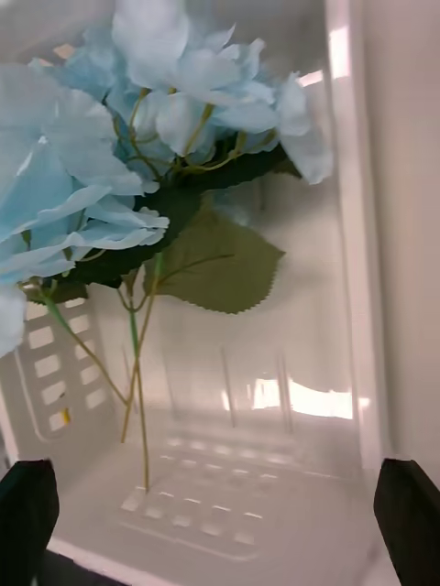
camera to the spot at pixel (194,44) distance pls
A rough figure will do. -> about 0.17 metres
camera to the spot at pixel (235,526) distance pls
A rough figure will do. -> about 0.25 metres
Which is the more distant of the spot at pixel (420,174) and the spot at pixel (126,325)? -> the spot at pixel (126,325)
Between the spot at pixel (136,49) and the spot at pixel (196,406), which is at greater depth? -> the spot at pixel (196,406)
From the camera's point of view, is the spot at pixel (130,425) more than 0.2 metres away? -> yes
What distance is there between the spot at pixel (194,44) and the spot at pixel (130,425)? A rough figure will do. -> about 0.33 metres
Estimate the real-world distance between the spot at pixel (196,406) and the spot at pixel (126,325). A rough figure will do. -> about 0.10 metres
What is the distance between the spot at pixel (136,49) and the spot at pixel (235,526), measured point to point? A rough figure will do. -> about 0.30 metres
